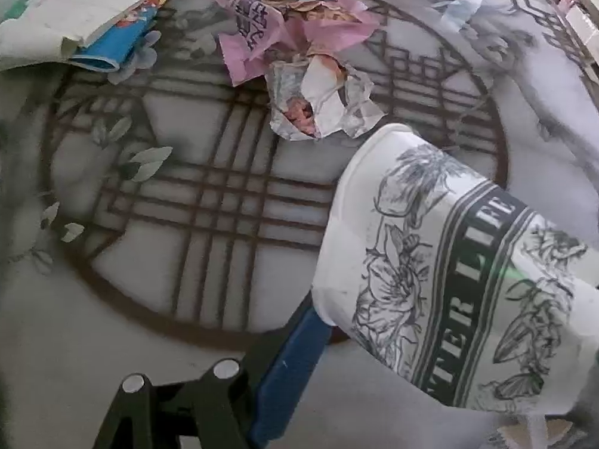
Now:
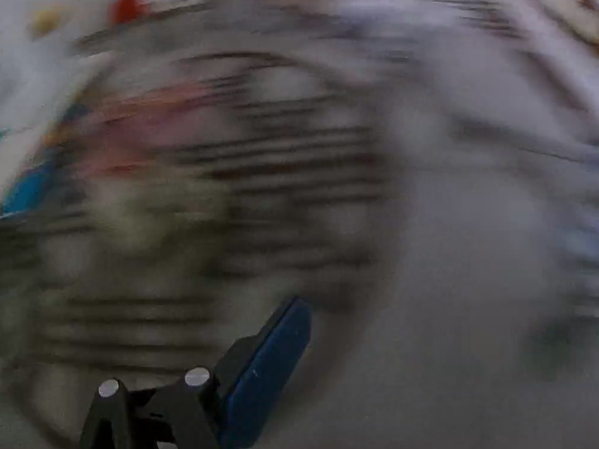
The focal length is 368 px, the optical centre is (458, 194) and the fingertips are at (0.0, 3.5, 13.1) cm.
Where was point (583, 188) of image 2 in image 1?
out of view
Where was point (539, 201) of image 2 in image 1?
[597, 196]
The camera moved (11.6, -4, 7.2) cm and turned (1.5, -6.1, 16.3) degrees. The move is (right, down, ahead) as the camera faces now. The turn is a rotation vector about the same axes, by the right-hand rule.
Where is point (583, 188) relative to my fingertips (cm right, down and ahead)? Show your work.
In image 1: out of view, so can't triangulate
Depth by eye ≈ 28.5 cm
Right of the camera ≈ 10.1 cm
Down from the camera ≈ -0.5 cm
Offset = (right, down, depth) - fingertips = (10.1, -0.5, 28.5) - (0.0, 3.5, 13.1) = (10.1, -4.0, 15.4) cm
Would closing now pinch that exact spot? no
